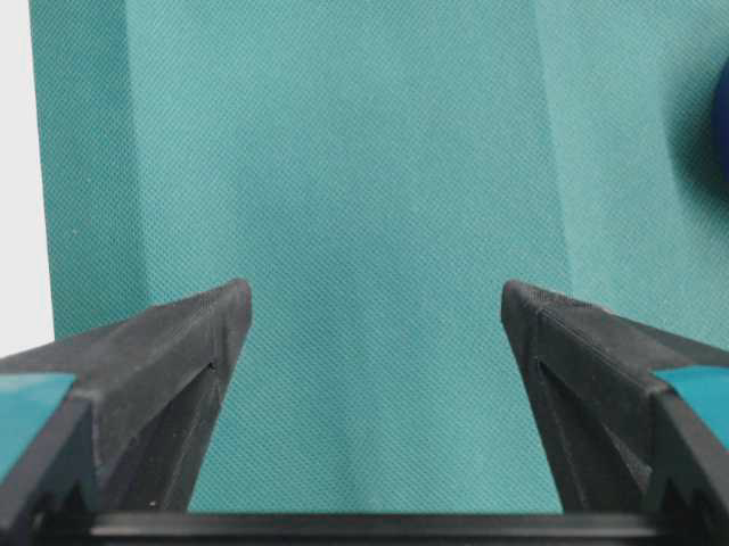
Operator: the depth at the spot at (442, 317) (m)? Tell me briefly.
Robot: The spot at (442, 317) sits 0.211 metres from the camera.
Operator: How far off is the spot at (72, 198) from whoever took this picture (m)? Tell me briefly.
Robot: In camera coordinates, the spot at (72, 198) has a depth of 0.216 metres.
Operator: Estimate depth: the spot at (248, 218). Answer in m. Tell me briefly.
Robot: The spot at (248, 218) is at a depth of 0.215 metres.
